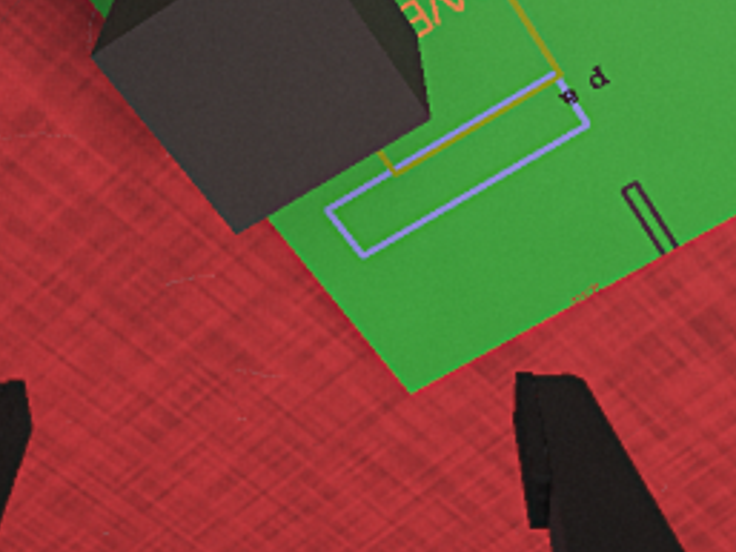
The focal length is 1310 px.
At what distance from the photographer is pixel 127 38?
260mm

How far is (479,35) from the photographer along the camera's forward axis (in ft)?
1.03

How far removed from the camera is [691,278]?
1.195ft

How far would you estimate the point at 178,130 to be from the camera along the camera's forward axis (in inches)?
10.66

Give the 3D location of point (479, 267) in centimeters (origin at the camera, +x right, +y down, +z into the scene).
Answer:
(3.0, -0.2, 34.9)

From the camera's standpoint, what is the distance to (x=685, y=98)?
32.4cm

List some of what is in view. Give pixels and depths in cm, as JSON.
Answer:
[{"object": "cube", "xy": [264, 50], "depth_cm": 26.2}]

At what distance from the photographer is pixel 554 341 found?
1.228 feet

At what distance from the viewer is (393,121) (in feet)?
0.89

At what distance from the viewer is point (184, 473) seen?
39.5 centimetres
